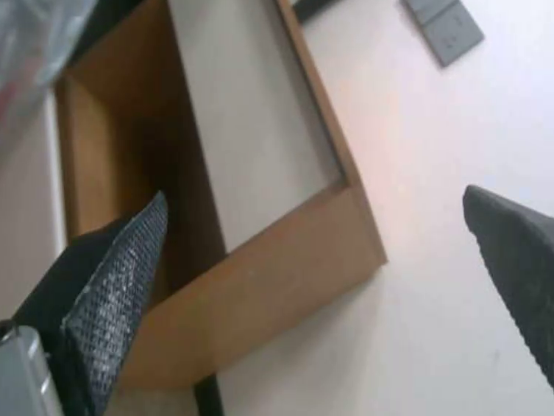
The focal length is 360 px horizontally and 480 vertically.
> How far does point (350, 288) lie from the point of view of this shot, in meters? A rough figure will do. Reply in plain English.
I'd estimate 0.67 m.
> How far does point (449, 216) lie from the point of view of this shot, in meters? A rough figure will do. Reply in plain English.
I'd estimate 0.64 m.
> How far does point (113, 71) lie from the point of view of this shot, in meters? A rough figure will do. Reply in plain English.
I'd estimate 0.66 m.
> How far does point (516, 146) lie from the point of view of this shot, in meters? A rough figure will do. Reply in plain English.
I'd estimate 0.63 m.
> How far does point (538, 57) lie from the point of view of this shot, in meters? A rough figure will do. Reply in plain English.
I'd estimate 0.65 m.
> How far does point (296, 361) lie from the point of view of this shot, in meters? A rough figure will do. Reply in plain English.
I'd estimate 0.69 m.
